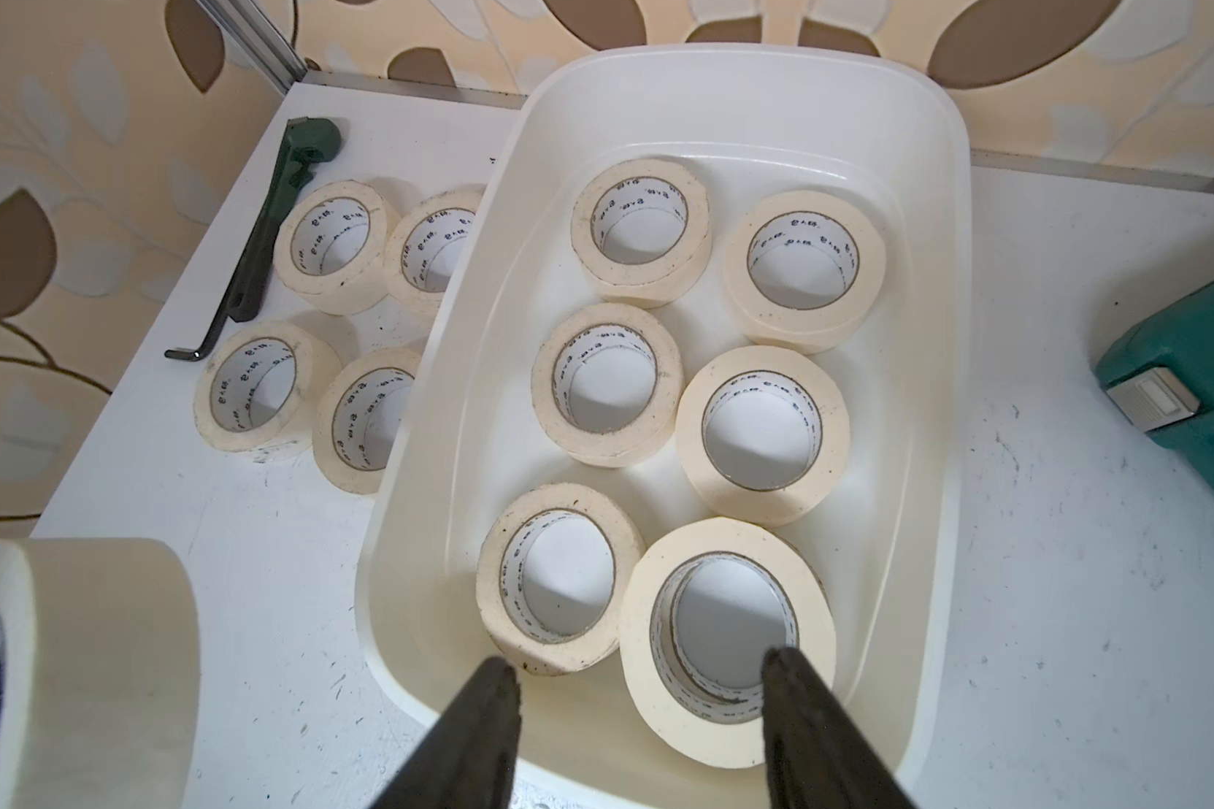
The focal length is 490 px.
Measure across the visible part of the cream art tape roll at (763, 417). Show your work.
Actual span ≈ 11.5 cm
Edges: (677, 415), (848, 453)
Span in pixels = √((848 - 677)² + (453 - 415)²) = 175 px
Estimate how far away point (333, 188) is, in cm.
47.9
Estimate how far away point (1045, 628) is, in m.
0.310
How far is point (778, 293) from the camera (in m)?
0.402
